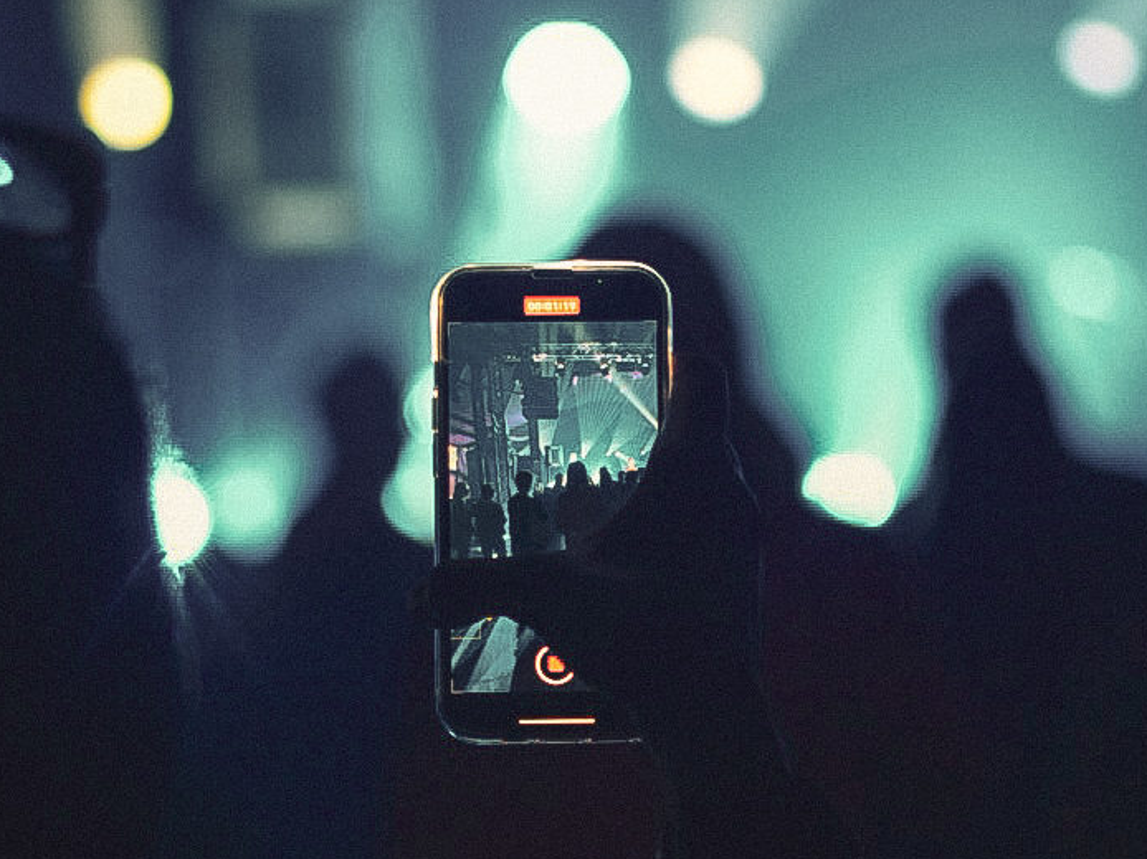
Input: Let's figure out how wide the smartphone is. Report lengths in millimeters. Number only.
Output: 62
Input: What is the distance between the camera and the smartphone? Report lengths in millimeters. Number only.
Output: 479
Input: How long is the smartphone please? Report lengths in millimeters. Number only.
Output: 147
